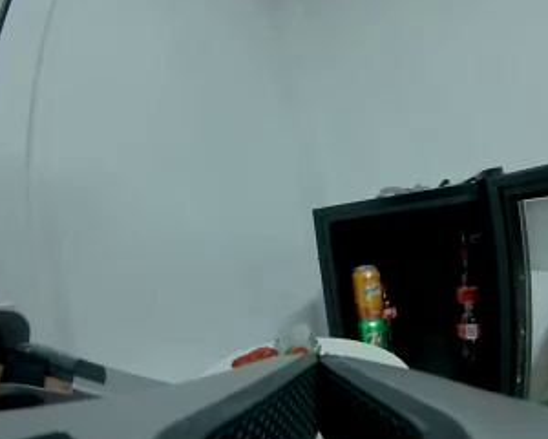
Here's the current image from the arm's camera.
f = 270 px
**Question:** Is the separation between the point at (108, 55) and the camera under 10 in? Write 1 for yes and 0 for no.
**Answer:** 0

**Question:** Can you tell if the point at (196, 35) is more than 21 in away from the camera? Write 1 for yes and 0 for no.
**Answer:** 1

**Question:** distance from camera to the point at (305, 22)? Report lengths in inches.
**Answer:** 39.4 in.

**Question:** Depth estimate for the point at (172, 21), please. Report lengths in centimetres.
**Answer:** 68.8 cm.

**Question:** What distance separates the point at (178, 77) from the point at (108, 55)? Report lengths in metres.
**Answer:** 0.184 m.

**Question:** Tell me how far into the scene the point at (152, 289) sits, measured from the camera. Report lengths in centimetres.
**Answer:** 59.1 cm.

